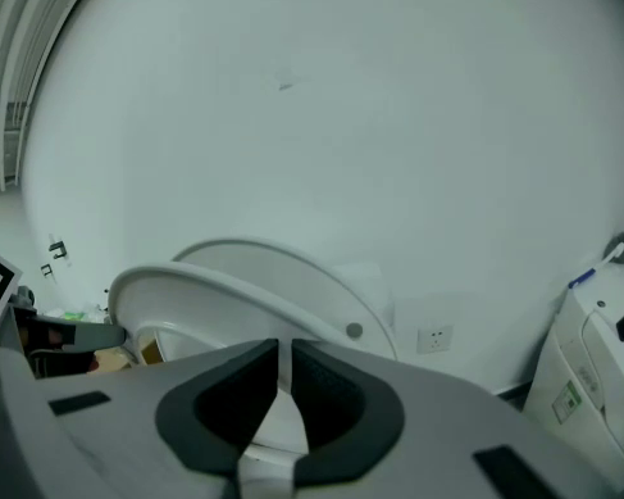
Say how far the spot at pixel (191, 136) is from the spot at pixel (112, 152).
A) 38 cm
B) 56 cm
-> A
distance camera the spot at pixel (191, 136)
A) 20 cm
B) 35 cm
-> B
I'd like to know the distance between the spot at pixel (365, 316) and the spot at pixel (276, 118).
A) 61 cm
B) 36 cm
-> B
